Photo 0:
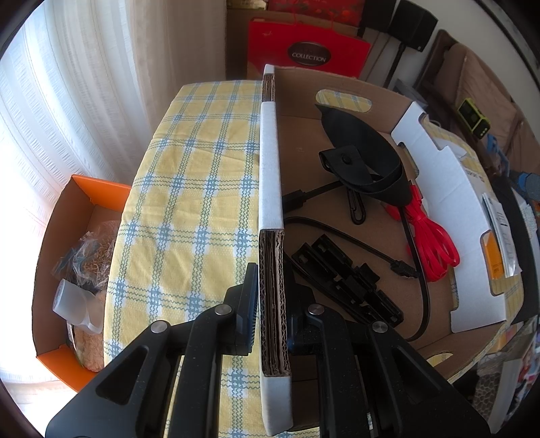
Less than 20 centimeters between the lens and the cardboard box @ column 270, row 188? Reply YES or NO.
YES
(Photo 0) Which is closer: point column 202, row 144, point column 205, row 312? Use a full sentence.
Looking at point column 202, row 144 and point column 205, row 312, what sits nearer the lens is point column 205, row 312.
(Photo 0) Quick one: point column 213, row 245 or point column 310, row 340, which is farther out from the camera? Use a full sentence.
Given point column 310, row 340 and point column 213, row 245, the farther one from the lens is point column 213, row 245.
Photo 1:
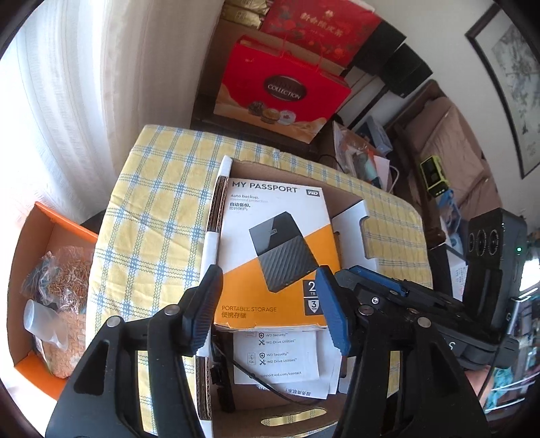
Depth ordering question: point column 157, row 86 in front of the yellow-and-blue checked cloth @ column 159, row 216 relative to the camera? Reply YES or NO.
NO
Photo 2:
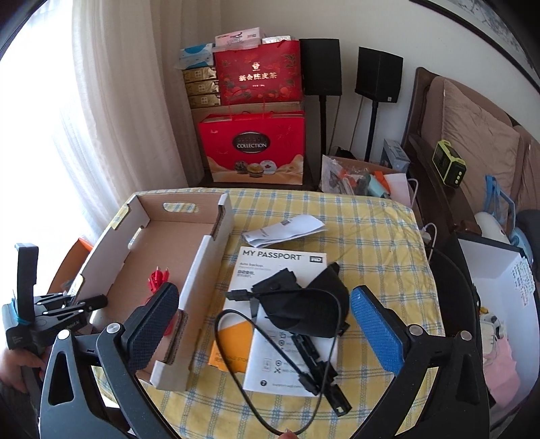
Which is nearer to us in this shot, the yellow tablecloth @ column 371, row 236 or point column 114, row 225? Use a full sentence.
Of the yellow tablecloth @ column 371, row 236 and point column 114, row 225, nearest the camera position is the yellow tablecloth @ column 371, row 236.
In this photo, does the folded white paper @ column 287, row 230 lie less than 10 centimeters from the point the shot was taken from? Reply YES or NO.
NO
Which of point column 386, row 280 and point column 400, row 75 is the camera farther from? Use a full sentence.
Measured from the camera, the farther of point column 386, row 280 and point column 400, row 75 is point column 400, row 75.
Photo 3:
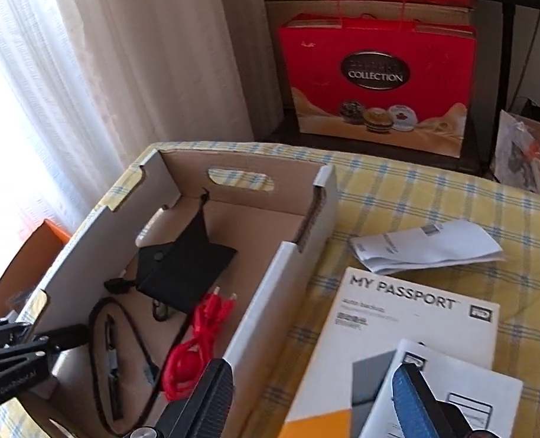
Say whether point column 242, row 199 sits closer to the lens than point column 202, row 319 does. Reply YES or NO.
NO
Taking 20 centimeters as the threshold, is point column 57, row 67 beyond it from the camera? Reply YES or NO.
YES
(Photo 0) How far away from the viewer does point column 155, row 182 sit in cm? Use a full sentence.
Point column 155, row 182 appears at a camera distance of 15.9 centimeters.
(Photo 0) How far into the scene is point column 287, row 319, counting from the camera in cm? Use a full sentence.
Point column 287, row 319 appears at a camera distance of 7.4 centimeters.
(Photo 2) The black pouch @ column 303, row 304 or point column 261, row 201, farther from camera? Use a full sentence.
From the camera's viewpoint, the farther of the black pouch @ column 303, row 304 and point column 261, row 201 is point column 261, row 201.
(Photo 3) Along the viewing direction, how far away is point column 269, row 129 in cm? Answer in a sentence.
The distance from the camera to point column 269, row 129 comes out to 79.5 centimeters.
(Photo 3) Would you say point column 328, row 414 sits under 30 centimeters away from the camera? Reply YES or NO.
YES
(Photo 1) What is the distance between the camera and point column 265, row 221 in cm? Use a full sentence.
The image puts point column 265, row 221 at a depth of 17.9 centimeters.
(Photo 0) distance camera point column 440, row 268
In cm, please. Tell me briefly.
Point column 440, row 268 sits 11.4 centimeters from the camera.
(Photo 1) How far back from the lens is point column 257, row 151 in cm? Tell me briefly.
The scene depth at point column 257, row 151 is 29.0 centimeters.
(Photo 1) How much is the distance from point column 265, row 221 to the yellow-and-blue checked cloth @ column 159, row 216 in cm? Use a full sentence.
A string stretched from point column 265, row 221 to the yellow-and-blue checked cloth @ column 159, row 216 would measure 11.5 centimeters.
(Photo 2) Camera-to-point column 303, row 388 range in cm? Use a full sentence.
From where the picture was taken, point column 303, row 388 is about 12.6 centimeters away.
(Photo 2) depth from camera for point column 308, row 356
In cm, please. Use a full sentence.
The camera is separated from point column 308, row 356 by 14.4 centimeters.
